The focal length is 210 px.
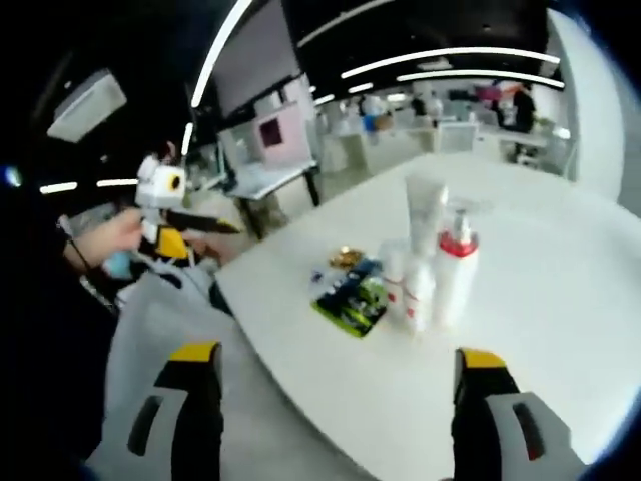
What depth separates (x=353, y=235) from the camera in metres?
0.501

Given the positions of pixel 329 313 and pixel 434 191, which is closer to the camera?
pixel 434 191

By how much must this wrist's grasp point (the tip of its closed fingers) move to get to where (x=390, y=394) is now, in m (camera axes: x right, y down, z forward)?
(0.054, 0.108, 0.071)

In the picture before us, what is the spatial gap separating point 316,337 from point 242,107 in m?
0.834

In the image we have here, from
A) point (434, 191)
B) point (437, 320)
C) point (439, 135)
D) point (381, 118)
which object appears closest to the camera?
point (434, 191)

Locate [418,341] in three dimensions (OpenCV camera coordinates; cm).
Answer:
(11.1, 11.7, 24.5)

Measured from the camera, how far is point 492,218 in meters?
0.409

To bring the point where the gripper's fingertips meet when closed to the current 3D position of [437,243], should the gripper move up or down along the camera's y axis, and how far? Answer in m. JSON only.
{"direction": "up", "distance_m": 0.065}

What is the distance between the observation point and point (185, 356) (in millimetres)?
74

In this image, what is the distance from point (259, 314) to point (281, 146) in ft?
2.132

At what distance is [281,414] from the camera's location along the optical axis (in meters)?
0.210

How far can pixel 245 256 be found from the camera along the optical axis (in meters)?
0.563

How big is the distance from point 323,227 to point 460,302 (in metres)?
0.415

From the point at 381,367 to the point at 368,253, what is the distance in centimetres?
24.4

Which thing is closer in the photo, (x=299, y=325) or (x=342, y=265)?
(x=299, y=325)

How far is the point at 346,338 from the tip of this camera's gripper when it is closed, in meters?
0.167

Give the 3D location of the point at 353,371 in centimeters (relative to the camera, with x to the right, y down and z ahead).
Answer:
(2.5, 15.0, 23.6)

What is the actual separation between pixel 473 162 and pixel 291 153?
0.817 m

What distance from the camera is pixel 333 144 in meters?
3.329

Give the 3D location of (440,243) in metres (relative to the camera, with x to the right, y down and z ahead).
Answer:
(0.114, -0.009, 0.208)

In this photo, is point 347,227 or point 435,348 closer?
point 435,348

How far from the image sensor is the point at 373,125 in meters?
2.615

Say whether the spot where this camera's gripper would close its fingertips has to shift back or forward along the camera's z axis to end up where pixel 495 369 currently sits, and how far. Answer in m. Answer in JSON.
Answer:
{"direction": "back", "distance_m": 0.063}

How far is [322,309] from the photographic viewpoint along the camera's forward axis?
0.335 metres

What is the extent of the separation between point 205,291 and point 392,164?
272.0cm

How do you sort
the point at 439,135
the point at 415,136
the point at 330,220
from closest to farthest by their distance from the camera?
the point at 330,220
the point at 439,135
the point at 415,136

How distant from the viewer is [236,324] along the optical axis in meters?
0.364
